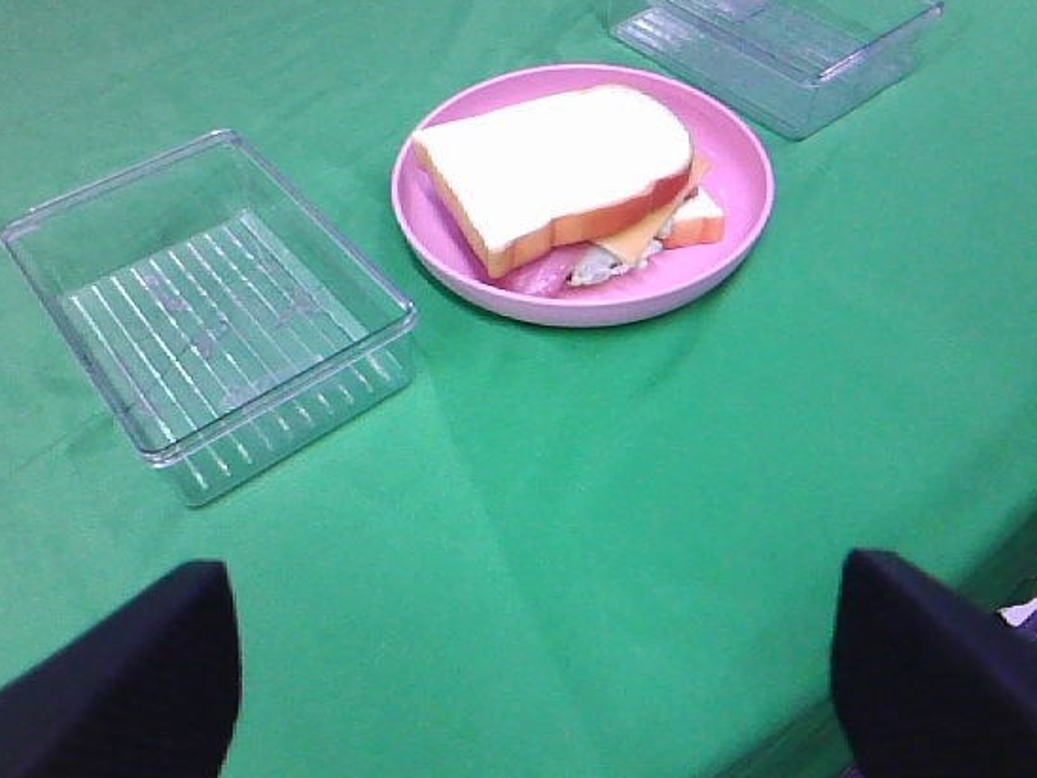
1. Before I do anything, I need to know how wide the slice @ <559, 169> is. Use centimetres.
13.8 centimetres
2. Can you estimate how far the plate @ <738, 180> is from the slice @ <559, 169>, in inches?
4.4 inches
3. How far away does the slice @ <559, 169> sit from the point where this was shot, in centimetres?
49.2 centimetres
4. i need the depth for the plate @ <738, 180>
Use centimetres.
53.3 centimetres
